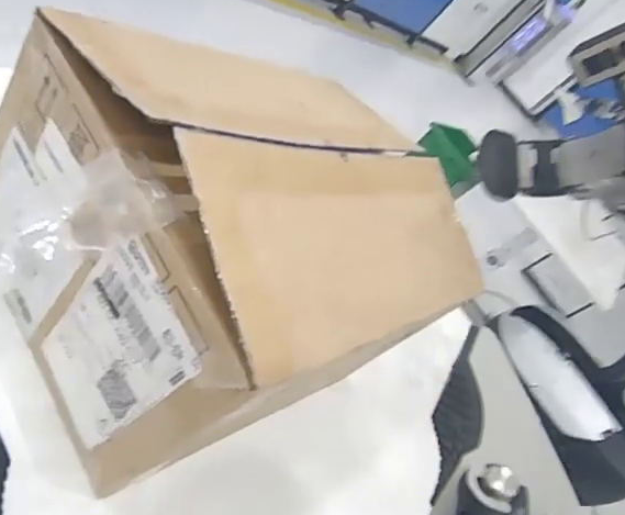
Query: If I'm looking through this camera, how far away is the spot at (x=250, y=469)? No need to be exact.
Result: 392 mm.
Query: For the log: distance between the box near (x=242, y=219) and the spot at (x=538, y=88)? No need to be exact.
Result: 6272 mm.
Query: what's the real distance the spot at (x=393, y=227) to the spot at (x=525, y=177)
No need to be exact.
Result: 164 mm.
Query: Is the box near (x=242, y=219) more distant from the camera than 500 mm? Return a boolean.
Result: False
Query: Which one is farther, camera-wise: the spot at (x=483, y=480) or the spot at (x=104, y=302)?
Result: The spot at (x=104, y=302).
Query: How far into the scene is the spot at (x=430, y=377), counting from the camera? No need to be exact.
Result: 663 mm.
